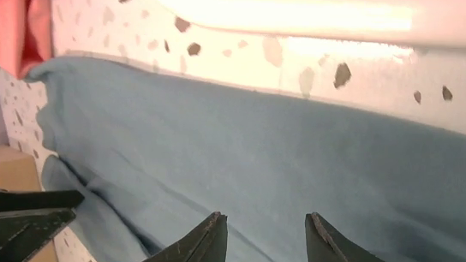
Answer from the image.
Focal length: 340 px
[request] Determine if the end effector, advanced 260 mm along its pointing direction, would still be short of the cloth at (161, 151). Yes or no?
[reply] No
[request] how much left or right till im lined up with the cloth at (161, 151)
Report lengths in mm. A rough figure will do. Tell me briefly.
[reply] 89 mm to the left.
